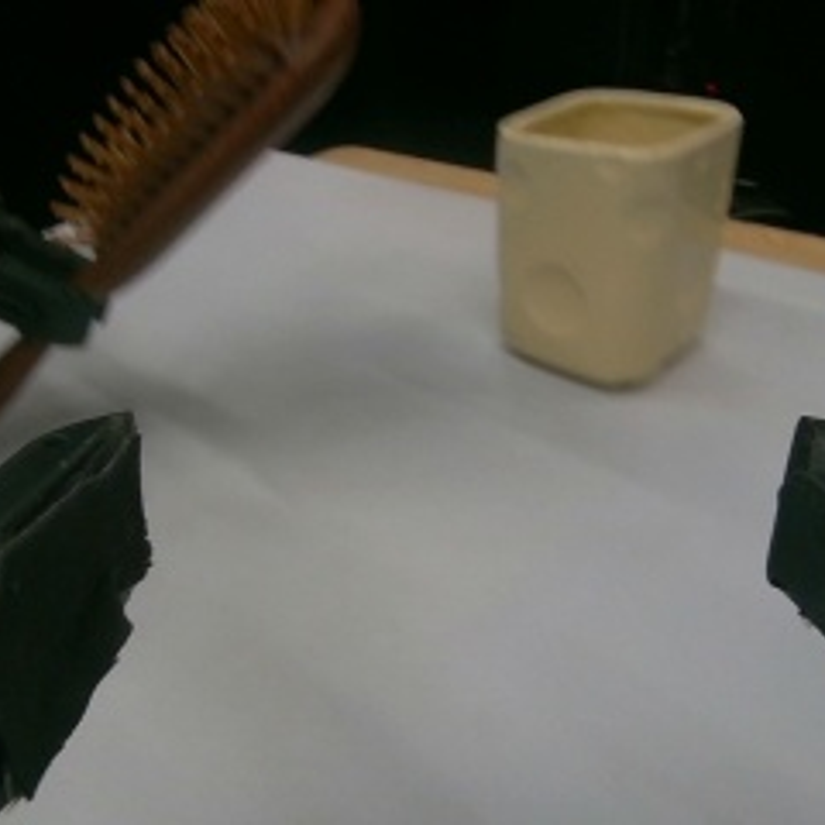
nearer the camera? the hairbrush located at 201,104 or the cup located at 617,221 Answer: The hairbrush.
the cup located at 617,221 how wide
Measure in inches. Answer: About 3.7 inches.
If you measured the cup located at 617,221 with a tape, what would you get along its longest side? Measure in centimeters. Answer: I make the cup located at 617,221 about 13.8 centimeters.
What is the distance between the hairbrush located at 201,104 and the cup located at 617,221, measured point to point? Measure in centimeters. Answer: Just about 16.0 centimeters.
